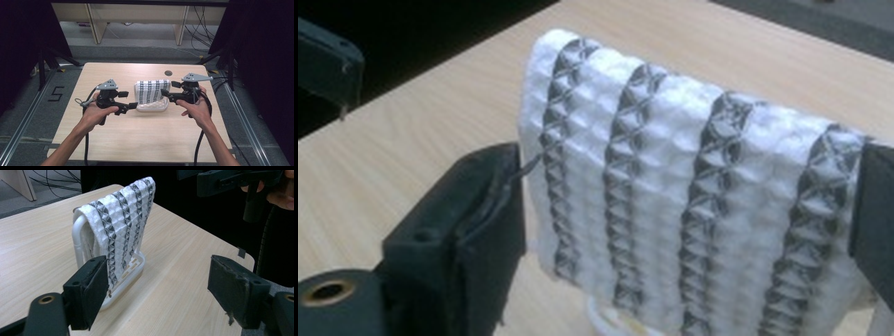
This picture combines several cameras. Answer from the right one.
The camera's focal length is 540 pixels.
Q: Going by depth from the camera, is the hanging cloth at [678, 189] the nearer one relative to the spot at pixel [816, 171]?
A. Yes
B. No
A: B
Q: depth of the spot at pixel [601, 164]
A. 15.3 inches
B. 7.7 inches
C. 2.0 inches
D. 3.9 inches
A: B
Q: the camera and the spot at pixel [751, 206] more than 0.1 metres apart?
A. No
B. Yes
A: B
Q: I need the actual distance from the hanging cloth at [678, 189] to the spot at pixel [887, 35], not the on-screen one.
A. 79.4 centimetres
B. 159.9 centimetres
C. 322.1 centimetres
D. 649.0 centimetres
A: B
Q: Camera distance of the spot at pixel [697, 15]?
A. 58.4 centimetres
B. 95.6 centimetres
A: A
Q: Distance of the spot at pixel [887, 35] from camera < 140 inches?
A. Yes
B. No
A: A
